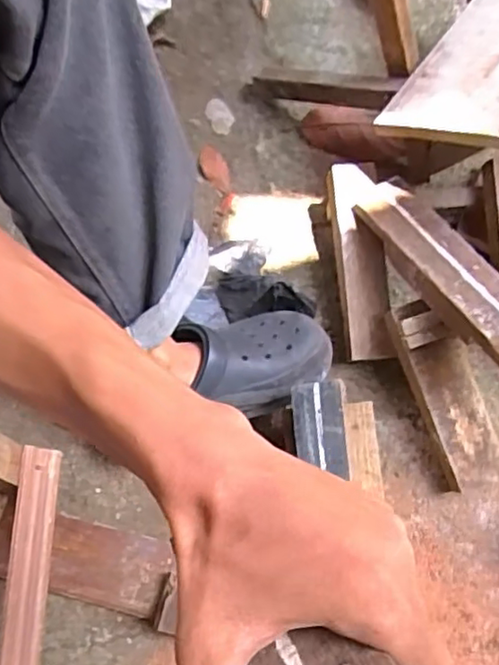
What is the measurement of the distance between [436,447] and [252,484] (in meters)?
0.524

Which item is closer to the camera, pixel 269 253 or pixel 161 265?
pixel 161 265

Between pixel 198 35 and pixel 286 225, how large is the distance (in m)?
0.297

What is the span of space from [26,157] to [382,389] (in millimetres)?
465

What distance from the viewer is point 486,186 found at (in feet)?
2.555

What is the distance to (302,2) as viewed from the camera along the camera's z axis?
981 millimetres

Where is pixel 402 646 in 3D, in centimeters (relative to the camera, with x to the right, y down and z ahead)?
(5.4, 11.1, 20.3)

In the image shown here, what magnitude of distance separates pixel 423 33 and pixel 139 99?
61.5 centimetres

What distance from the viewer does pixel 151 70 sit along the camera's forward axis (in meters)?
0.470

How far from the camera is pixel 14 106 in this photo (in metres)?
0.411

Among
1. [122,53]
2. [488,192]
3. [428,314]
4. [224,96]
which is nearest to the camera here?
[122,53]

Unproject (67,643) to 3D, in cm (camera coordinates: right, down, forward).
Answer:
(-19.8, 33.9, 63.4)

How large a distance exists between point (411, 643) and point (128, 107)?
15.95 inches

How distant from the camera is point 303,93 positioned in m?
0.847

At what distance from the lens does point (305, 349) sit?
0.687 meters

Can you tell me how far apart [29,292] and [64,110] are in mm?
184

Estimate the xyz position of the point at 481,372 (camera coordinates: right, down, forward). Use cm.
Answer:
(28.6, 5.5, 76.7)

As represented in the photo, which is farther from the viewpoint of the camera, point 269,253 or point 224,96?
point 224,96

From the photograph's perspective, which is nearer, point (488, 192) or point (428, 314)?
point (428, 314)

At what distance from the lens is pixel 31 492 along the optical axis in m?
0.599

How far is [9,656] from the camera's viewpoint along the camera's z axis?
20.84 inches

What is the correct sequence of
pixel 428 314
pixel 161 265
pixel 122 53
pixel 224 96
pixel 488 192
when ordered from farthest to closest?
pixel 224 96
pixel 488 192
pixel 428 314
pixel 161 265
pixel 122 53

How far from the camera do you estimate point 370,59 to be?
931 mm
